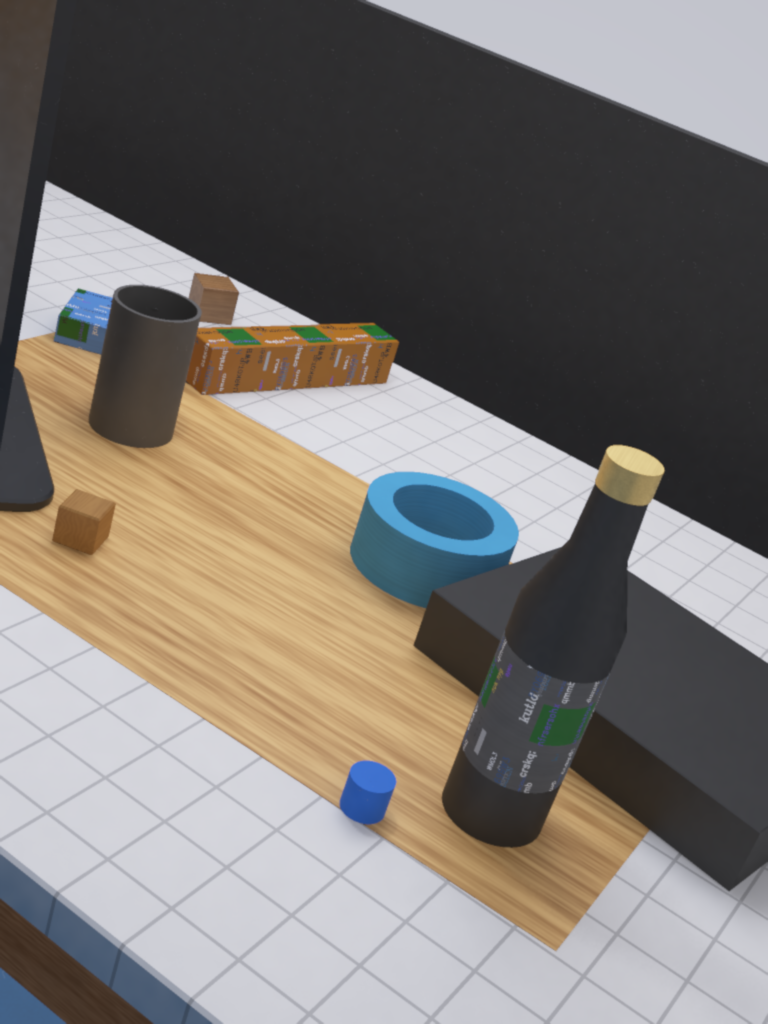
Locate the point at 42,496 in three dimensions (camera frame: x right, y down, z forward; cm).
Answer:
(-22.9, -1.0, 93.4)

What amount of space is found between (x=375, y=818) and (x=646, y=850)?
0.546 feet

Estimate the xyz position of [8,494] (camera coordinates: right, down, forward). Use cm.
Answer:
(-25.0, -1.2, 92.4)

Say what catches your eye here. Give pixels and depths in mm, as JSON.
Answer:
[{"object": "bottle", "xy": [552, 664], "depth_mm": 712}]

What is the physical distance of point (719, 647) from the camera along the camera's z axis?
3.080ft

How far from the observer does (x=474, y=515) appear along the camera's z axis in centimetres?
102.6

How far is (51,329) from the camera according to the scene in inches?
47.13

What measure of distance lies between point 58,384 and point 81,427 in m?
0.071

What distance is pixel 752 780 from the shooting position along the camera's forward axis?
0.811 metres

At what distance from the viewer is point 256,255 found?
159.3 cm

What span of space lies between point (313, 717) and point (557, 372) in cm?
69.5

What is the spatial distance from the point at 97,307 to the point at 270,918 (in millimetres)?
671

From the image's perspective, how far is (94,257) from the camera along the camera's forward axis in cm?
137.3

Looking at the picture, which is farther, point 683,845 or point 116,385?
point 116,385

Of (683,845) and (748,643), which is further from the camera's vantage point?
(748,643)

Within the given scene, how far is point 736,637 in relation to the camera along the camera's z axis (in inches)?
41.68

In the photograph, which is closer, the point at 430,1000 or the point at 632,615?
the point at 430,1000

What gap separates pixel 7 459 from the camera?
3.162ft
